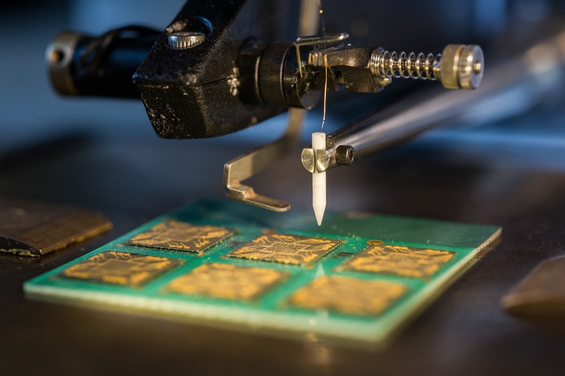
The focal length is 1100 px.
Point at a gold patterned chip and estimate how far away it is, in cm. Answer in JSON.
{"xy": [227, 281], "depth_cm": 12.5}
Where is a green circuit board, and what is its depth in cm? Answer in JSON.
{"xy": [275, 269], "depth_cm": 12.9}
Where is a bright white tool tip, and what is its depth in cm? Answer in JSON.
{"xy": [319, 180], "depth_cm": 13.3}
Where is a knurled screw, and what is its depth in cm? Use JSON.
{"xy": [432, 65], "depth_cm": 12.7}
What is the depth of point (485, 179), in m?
0.171
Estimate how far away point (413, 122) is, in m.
0.154
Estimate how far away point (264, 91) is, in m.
0.138
